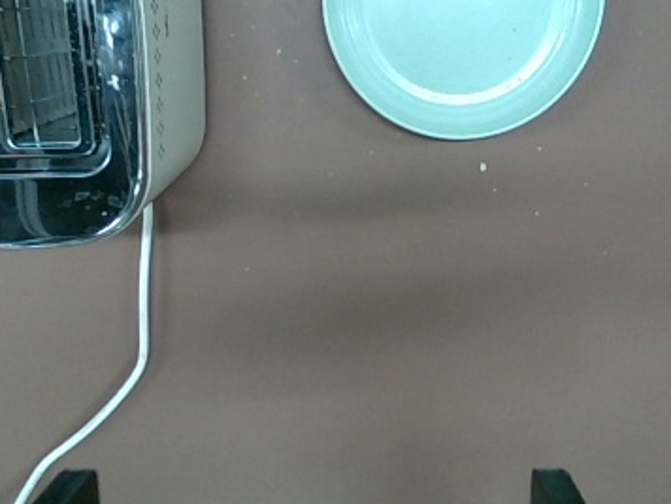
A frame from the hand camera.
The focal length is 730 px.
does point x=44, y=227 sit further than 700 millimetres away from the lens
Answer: No
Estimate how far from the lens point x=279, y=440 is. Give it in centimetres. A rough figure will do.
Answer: Roughly 64 centimetres from the viewpoint.
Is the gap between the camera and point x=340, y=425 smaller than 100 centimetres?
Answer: Yes
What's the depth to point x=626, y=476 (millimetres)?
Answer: 646 millimetres.
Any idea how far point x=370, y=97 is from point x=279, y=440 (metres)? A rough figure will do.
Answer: About 0.30 metres.
